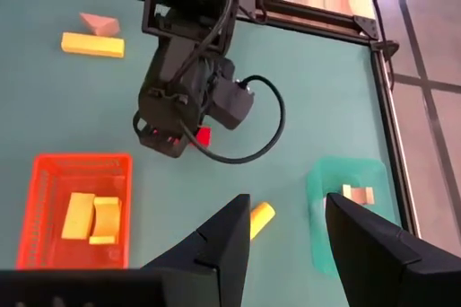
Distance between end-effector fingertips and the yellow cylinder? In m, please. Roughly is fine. Looks like 0.35m.
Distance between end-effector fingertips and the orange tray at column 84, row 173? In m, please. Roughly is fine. Looks like 0.41m.
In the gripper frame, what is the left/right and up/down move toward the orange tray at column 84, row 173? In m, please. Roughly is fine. You'd move 0.27m left and 0.11m down.
